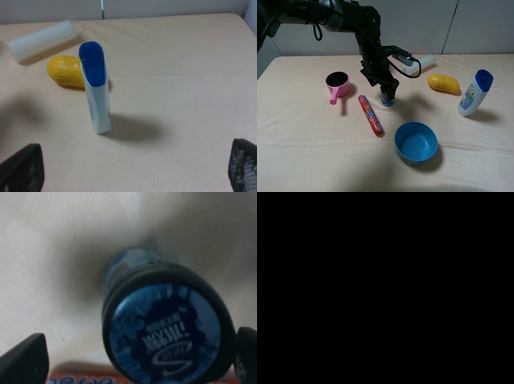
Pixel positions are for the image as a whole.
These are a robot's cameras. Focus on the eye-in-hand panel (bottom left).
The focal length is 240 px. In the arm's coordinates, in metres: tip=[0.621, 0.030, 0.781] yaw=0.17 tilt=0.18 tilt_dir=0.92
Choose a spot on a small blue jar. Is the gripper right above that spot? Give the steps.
Small blue jar: pixel (166, 332)
Where the gripper would land: (125, 313)
Error right in the picture: about 0.005 m
Error up in the picture: about 0.024 m (measured parallel to the ground, though from here the point appears below the landing spot)
Picture right, in the arm's axes = (cos(yaw), sin(yaw)) = (cos(0.17), sin(0.17)) = (0.986, 0.169)
Picture up, in the arm's axes = (-sin(yaw), cos(yaw)) = (-0.169, 0.986)
Move = error right * picture right + error up * picture up = 0.005 * (0.986, 0.169) + 0.024 * (-0.169, 0.986) = (0.001, 0.025) m
Goal = tip + move = (0.621, 0.030) + (0.001, 0.025) = (0.622, 0.055) m
Distance to move = sqrt(0.001^2 + 0.025^2) = 0.025 m
Lined up (within 0.02 m)? 0.025 >= 0.02, so no
